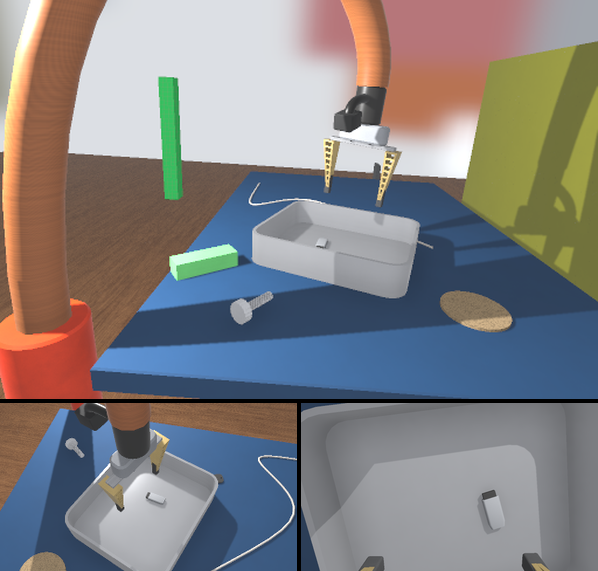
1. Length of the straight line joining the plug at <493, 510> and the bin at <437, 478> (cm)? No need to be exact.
7 centimetres
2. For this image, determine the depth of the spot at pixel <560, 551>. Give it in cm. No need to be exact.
26 centimetres
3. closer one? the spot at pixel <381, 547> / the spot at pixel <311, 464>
the spot at pixel <311, 464>
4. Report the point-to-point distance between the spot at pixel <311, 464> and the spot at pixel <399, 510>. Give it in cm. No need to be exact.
9 centimetres
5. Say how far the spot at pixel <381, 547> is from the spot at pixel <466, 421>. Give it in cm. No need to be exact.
17 centimetres
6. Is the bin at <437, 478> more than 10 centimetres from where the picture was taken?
yes
